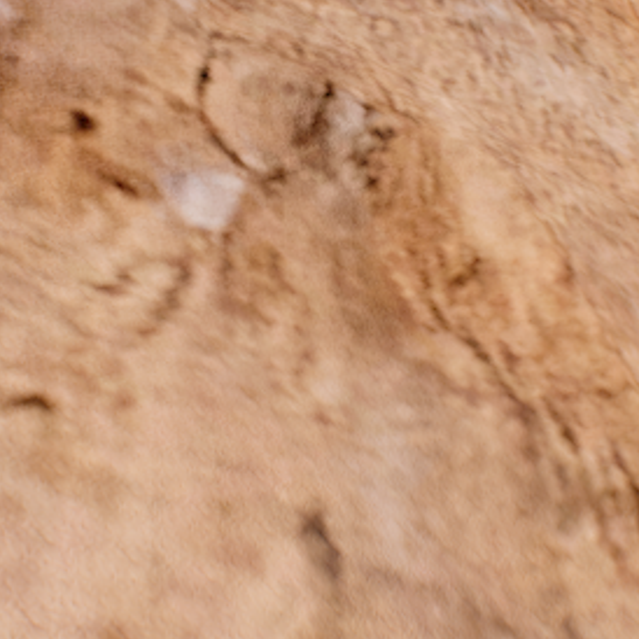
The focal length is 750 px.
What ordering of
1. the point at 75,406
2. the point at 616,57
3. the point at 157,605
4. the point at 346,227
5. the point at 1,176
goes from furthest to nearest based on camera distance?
the point at 616,57
the point at 346,227
the point at 1,176
the point at 75,406
the point at 157,605

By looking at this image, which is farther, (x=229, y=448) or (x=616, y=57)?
(x=616, y=57)

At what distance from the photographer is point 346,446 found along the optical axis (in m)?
4.17

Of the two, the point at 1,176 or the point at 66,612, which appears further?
the point at 1,176

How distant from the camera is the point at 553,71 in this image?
26.5 ft

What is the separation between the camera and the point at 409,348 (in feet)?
16.6

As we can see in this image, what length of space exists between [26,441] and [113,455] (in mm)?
344

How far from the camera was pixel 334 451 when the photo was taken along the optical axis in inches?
160

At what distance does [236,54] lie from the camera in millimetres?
5703

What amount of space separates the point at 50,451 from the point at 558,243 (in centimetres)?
460

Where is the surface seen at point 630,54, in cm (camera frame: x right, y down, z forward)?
(387, -328, 873)

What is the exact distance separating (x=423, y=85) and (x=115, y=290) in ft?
13.7

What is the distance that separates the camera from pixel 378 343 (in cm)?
501

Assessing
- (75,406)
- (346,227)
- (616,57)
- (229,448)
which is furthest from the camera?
(616,57)

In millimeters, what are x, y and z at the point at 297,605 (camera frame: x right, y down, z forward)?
(-80, 1015, 3100)

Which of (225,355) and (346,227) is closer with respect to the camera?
(225,355)

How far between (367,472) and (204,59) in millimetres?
3267

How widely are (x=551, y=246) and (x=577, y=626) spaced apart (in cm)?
283

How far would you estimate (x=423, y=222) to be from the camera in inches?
237

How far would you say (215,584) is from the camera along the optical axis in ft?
9.51

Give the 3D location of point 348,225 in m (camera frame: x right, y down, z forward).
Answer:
(0.23, -0.75, 5.66)

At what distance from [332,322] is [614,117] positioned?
16.8 feet

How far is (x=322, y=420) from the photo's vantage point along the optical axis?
421cm
